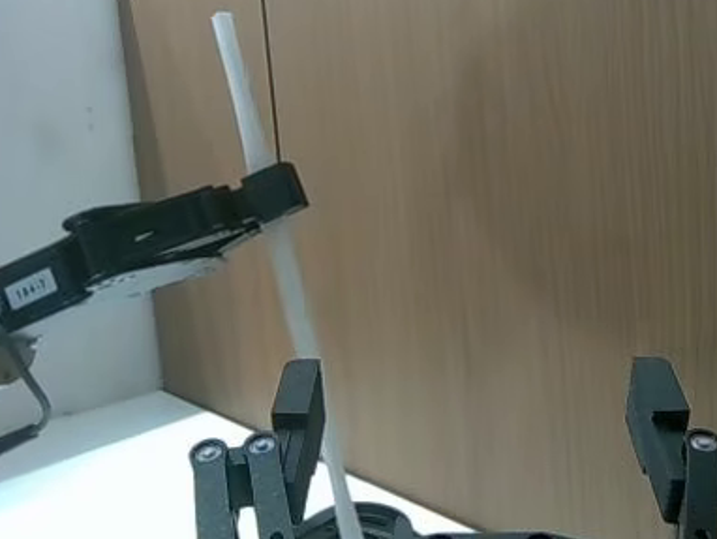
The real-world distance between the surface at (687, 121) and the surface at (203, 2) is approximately 21.7 inches.
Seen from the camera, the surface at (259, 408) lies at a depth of 32.8 inches.
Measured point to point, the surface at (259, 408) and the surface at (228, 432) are 1.9 inches apart.
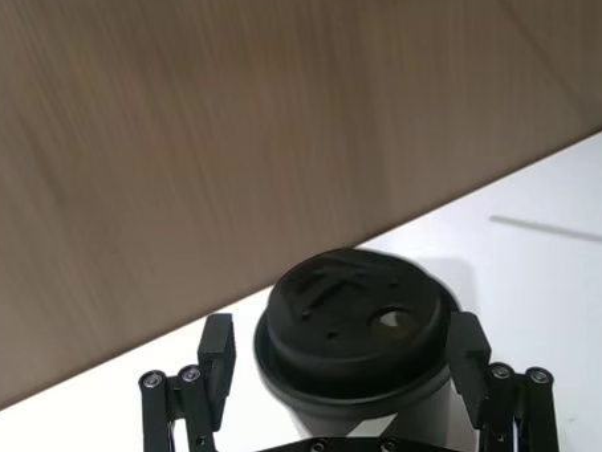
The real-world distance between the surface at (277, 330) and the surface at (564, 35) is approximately 16.8 inches.
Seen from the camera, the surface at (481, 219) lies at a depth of 17.4 inches.
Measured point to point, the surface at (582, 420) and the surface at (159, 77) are 12.3 inches apart.
